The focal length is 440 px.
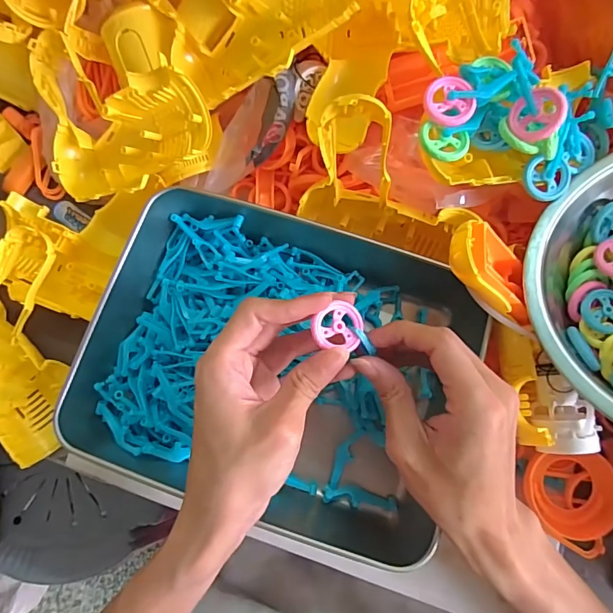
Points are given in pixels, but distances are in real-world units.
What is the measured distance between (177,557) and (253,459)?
2.59 inches

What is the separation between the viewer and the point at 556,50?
1.065ft

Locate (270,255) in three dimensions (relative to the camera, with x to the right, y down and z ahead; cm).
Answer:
(-2.7, -3.9, 33.0)

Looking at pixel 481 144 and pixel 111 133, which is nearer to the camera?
pixel 481 144

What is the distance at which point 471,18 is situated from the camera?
26.8cm

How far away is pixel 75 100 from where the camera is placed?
0.347 m

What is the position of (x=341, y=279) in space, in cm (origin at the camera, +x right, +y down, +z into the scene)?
(2.6, -2.0, 32.4)

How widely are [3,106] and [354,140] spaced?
0.317 m

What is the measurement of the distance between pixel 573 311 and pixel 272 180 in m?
0.235

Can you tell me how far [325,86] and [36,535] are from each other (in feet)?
2.173

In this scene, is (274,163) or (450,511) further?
(274,163)

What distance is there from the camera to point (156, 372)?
0.313m

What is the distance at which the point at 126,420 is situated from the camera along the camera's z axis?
30.5 centimetres

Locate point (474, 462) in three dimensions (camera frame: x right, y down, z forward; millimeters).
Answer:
(84, 78, 219)

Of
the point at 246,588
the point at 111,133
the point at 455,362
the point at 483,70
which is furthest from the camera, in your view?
the point at 246,588

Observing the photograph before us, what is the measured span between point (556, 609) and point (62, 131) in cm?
45.1

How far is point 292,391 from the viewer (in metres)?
0.236

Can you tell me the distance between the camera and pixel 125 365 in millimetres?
315

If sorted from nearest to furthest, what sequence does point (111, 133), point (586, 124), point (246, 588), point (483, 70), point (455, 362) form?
point (455, 362) → point (483, 70) → point (586, 124) → point (111, 133) → point (246, 588)

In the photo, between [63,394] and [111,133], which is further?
[111,133]

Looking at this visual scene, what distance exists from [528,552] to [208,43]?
388mm

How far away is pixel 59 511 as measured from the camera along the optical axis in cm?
60.3

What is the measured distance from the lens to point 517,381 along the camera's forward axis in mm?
279
